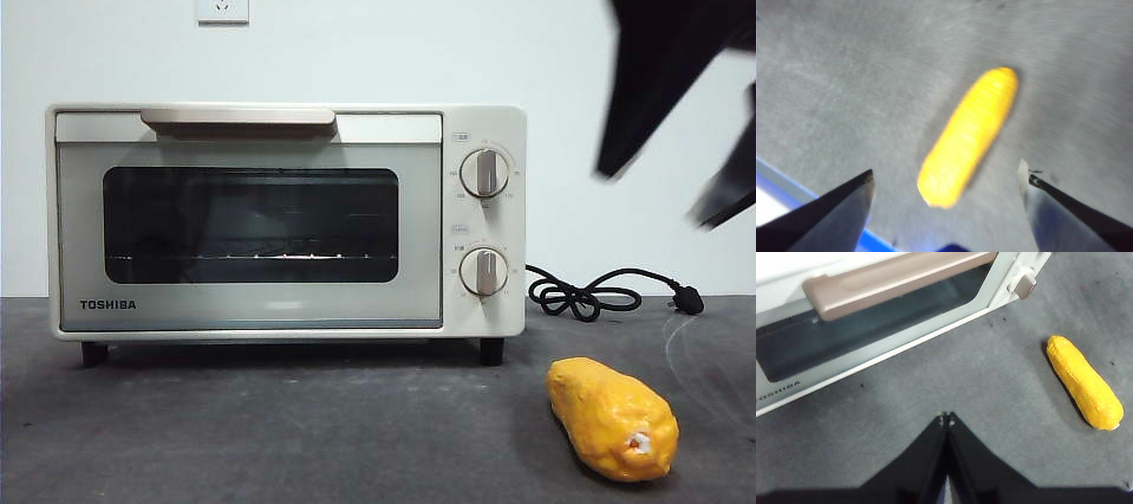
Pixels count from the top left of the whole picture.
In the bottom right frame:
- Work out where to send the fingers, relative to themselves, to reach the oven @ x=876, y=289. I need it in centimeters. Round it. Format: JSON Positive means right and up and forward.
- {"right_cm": -4, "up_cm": 4, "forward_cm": 10}
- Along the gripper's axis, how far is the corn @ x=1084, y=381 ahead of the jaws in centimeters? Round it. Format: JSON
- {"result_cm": 26}
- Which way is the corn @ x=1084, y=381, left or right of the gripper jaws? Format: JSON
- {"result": "right"}
